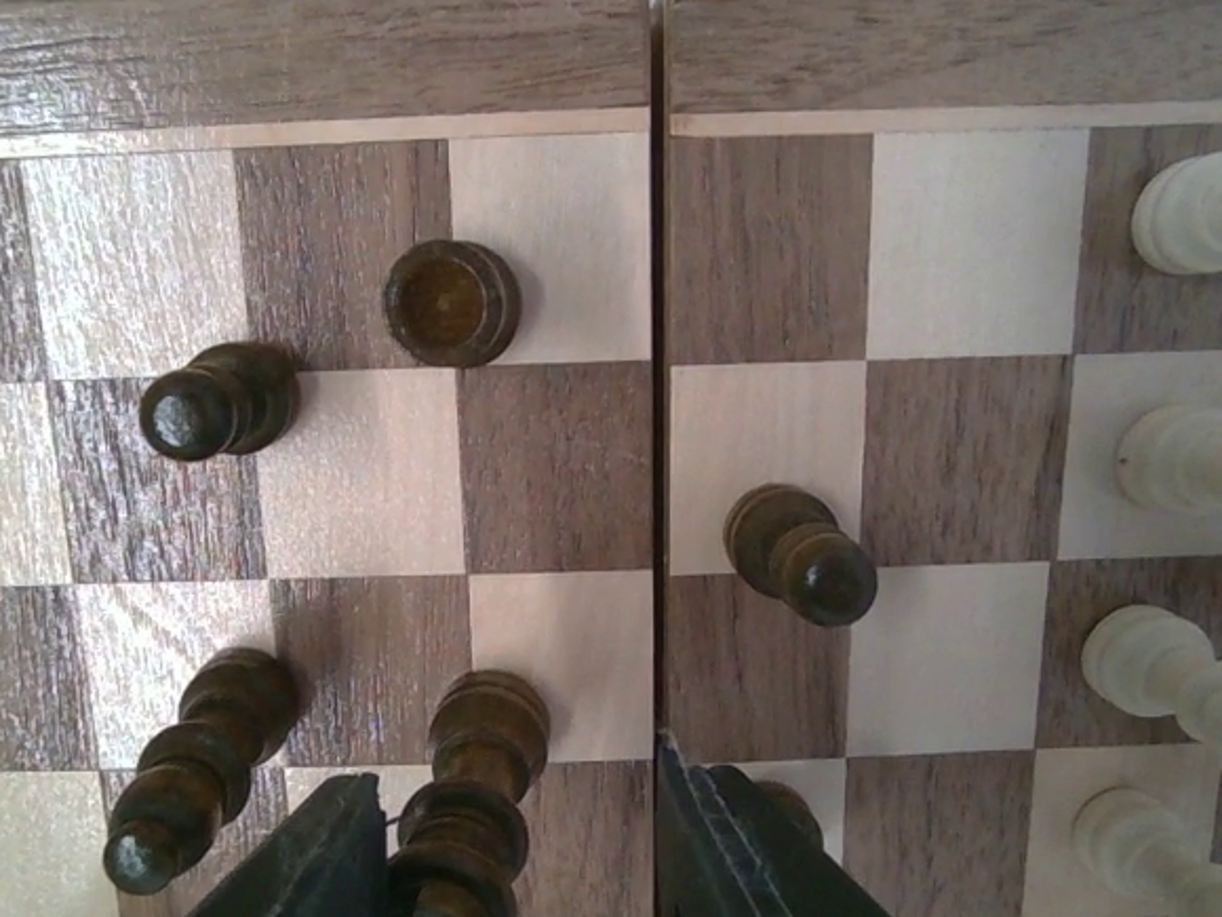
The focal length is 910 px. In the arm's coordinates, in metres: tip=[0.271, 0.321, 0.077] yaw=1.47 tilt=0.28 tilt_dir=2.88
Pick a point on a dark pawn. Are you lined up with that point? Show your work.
Dark pawn: at (797, 555)
Going straight down, the gripper lands at: (536, 730)
Error right in the image: about 0.032 m
Error up in the image: about 0.024 m
Image right, in the arm's axes = (cos(yaw), sin(yaw)) = (cos(1.47), sin(1.47)) = (0.101, 0.995)
Image up, in the arm's axes = (-sin(yaw), cos(yaw)) = (-0.995, 0.101)
Move = error right * image right + error up * image up = 0.032 * (0.101, 0.995) + 0.024 * (-0.995, 0.101) = (-0.021, 0.034) m
Goal = tip + move = (0.271, 0.321) + (-0.021, 0.034) = (0.250, 0.355) m
Length of the move = sqrt((-0.021)^2 + 0.034^2) = 0.040 m
Lined up (within 0.02 m)? 0.040 >= 0.02, so no
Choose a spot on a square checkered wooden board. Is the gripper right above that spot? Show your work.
Square checkered wooden board: at (411, 549)
Going straight down, the gripper lands at: (536, 730)
Error right in the image: about -0.018 m
Error up in the image: about 0.020 m
Image right, in the arm's axes = (cos(yaw), sin(yaw)) = (cos(1.47), sin(1.47)) = (0.101, 0.995)
Image up, in the arm's axes = (-sin(yaw), cos(yaw)) = (-0.995, 0.101)
Move = error right * image right + error up * image up = -0.018 * (0.101, 0.995) + 0.020 * (-0.995, 0.101) = (-0.022, -0.016) m
Goal = tip + move = (0.271, 0.321) + (-0.022, -0.016) = (0.249, 0.305) m
Length of the move = sqrt((-0.022)^2 + (-0.016)^2) = 0.027 m
Lined up (within 0.02 m)? 0.027 >= 0.02, so no
